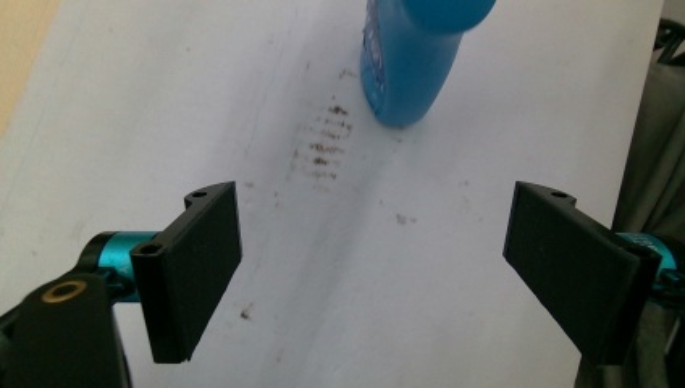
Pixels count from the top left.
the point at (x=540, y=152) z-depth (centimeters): 28.9
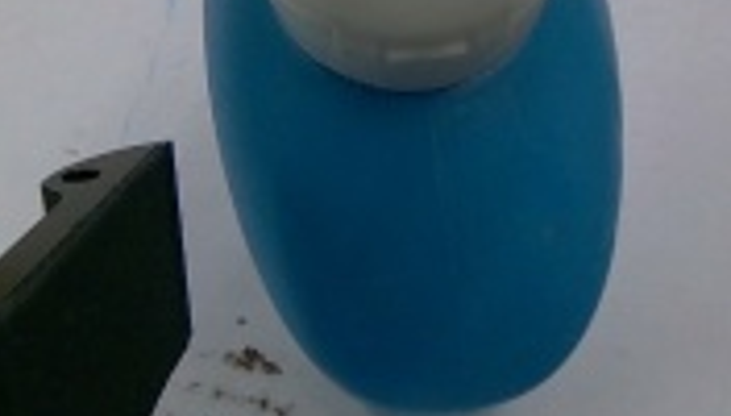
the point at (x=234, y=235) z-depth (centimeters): 27.4
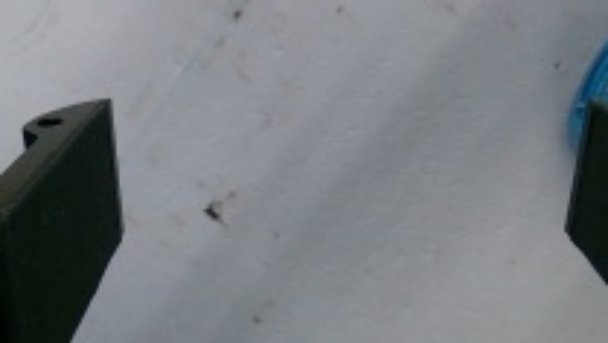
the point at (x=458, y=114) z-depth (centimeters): 23.7
